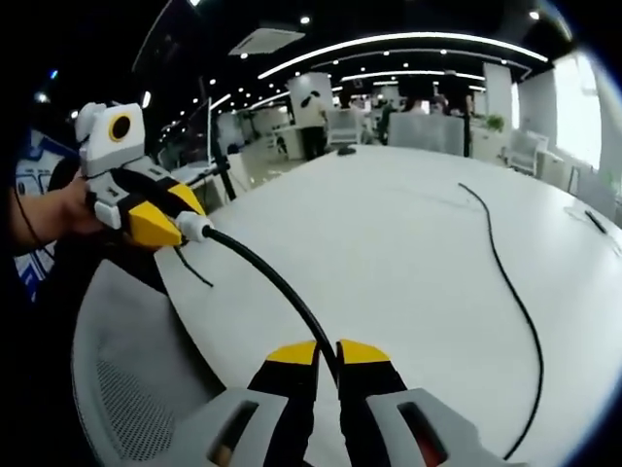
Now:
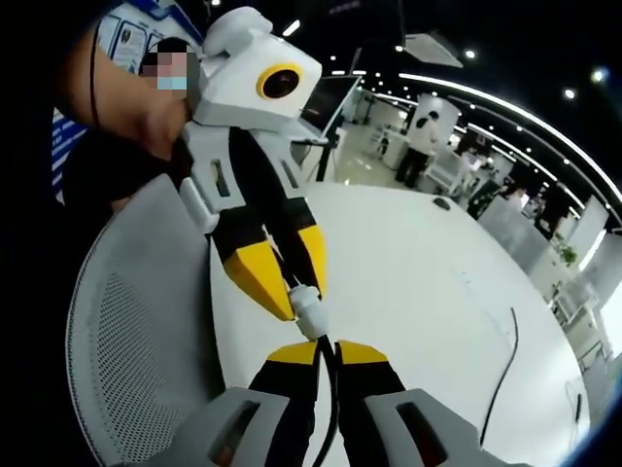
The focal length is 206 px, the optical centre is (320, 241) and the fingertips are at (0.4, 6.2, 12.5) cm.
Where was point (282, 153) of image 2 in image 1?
[148, 165]
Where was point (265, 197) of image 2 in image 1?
[142, 187]
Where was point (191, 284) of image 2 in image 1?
[166, 328]
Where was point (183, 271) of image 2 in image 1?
[156, 324]
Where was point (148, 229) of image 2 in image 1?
[111, 302]
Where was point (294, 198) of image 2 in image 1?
[161, 179]
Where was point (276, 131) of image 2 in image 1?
[138, 158]
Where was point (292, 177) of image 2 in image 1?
[157, 172]
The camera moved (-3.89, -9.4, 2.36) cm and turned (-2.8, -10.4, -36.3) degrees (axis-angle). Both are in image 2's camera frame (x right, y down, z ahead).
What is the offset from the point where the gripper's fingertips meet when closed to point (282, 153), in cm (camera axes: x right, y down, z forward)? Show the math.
In image 1: (148, 165)
Lens distortion: too large to triangulate
Estimated depth ≈ 13.7 cm
Right of the camera ≈ -2.7 cm
Down from the camera ≈ -6.4 cm
Offset = (right, down, depth) - fingertips = (-2.7, -6.4, 13.7) - (0.4, 6.2, 12.5) = (-3.1, -12.6, 1.2) cm
Between the fingers? no
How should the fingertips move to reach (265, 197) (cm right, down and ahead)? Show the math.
In image 1: (142, 187)
Lens distortion: too large to triangulate
Estimated depth ≈ 13.1 cm
Right of the camera = (x - centre x) × depth / focal length = (265 - 320) × 13.1 / 206 = -3.5 cm
Down from the camera = (y - centre y) × depth / focal length = (197 - 241) × 13.1 / 206 = -2.8 cm
Offset = (right, down, depth) - fingertips = (-3.5, -2.8, 13.1) - (0.4, 6.2, 12.5) = (-3.9, -9.0, 0.6) cm
Between the fingers? no
